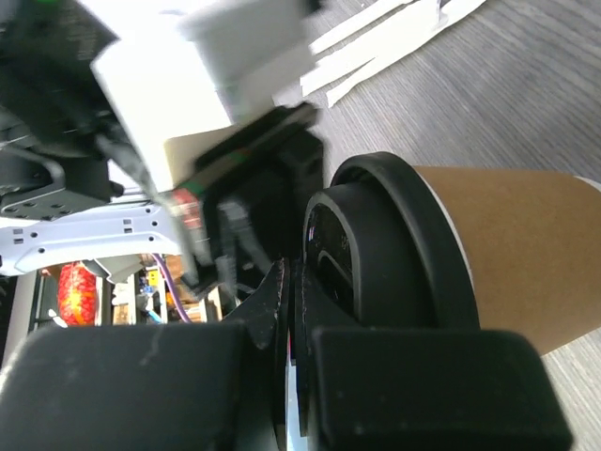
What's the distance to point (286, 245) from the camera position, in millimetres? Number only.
158
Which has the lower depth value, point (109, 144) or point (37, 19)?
point (37, 19)
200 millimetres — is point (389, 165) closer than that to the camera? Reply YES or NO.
YES
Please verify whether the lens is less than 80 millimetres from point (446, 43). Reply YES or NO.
NO
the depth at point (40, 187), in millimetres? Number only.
201
